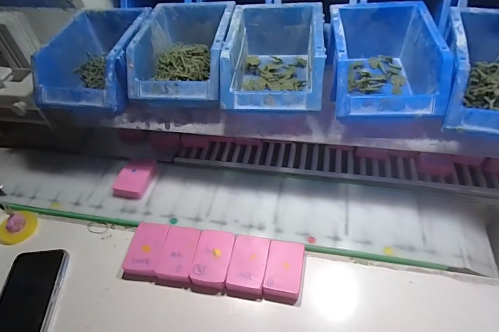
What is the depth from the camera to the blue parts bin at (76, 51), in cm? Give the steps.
Edges: (36, 104), (150, 9)
Physical size across the line of sight ≈ 21.5 cm
Size in pixels = √((150 − 36)² + (104 − 9)²) = 148 px
Focal length ≈ 330 px
Depth = focal length × physical size ÷ size in pixels = 330 × 21.5 ÷ 148 = 47.9 cm
